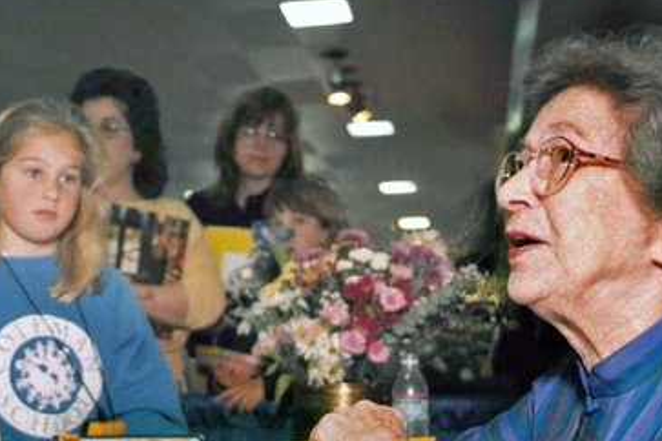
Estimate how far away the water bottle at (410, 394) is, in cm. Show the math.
Edge pixels: (408, 350), (412, 437)
Actual size ≈ 19.6 cm
Apparent size = √((412 − 408)² + (437 − 350)²) = 87 px
Focal length ≈ 1040 px
Depth = focal length × actual size ÷ apparent size = 1040 × 19.6 ÷ 87 = 234.3 cm
